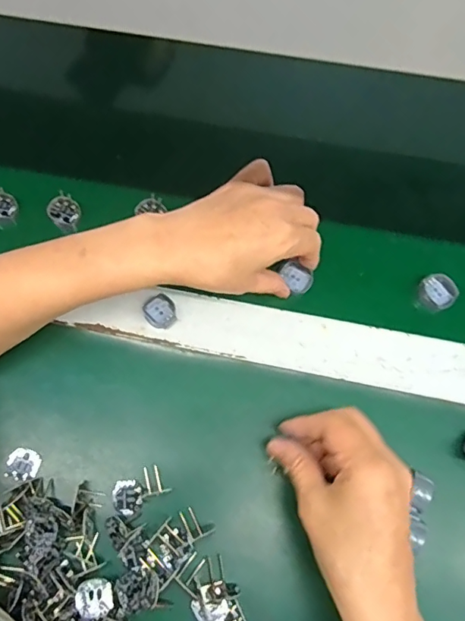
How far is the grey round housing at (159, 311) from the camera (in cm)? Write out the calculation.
Endpoints: (159, 293), (159, 329)
Real size ≈ 3.0 cm
Size in pixels = 329 - 293 = 36 px
Focal length ≈ 490 px
Distance = focal length · real size / size in pixels = 490 · 3.0 / 36 = 40.8 cm
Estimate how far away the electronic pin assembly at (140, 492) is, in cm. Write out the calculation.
Endpoints: (113, 506), (160, 476)
Real size ≈ 4.2 cm
Size in pixels = √((160 - 113)² + (506 - 476)²) = 56 px
Distance = focal length · real size / size in pixels = 490 · 4.2 / 56 = 36.8 cm
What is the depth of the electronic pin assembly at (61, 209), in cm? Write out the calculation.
Endpoints: (47, 204), (77, 230)
Real size ≈ 3.6 cm
Size in pixels = √((77 - 47)² + (230 - 204)²) = 40 px
Distance = focal length · real size / size in pixels = 490 · 3.6 / 40 = 44.1 cm
